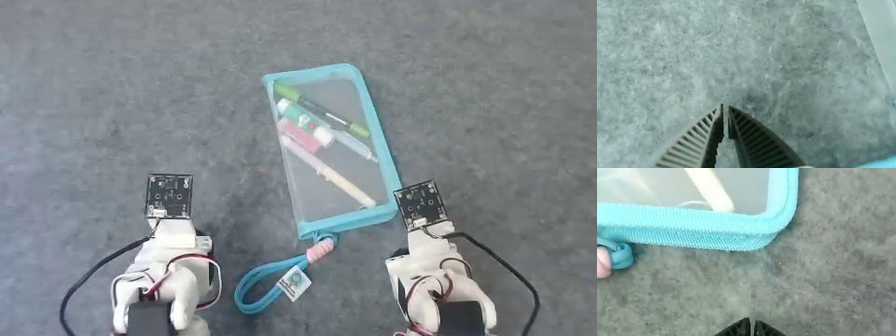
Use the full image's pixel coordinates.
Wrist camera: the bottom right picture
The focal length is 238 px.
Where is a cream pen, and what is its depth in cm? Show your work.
Location: (704, 185)
Edge pixels: (699, 191), (717, 178)
Apparent size = √((717 - 699)² + (191 - 178)²) = 22 px
Physical size ≈ 1.3 cm
Distance from the camera = focal length × physical size / apparent size = 238 × 1.3 / 22 = 14.1 cm
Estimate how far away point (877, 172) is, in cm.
15.2
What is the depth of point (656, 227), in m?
0.11
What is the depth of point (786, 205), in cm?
12.8
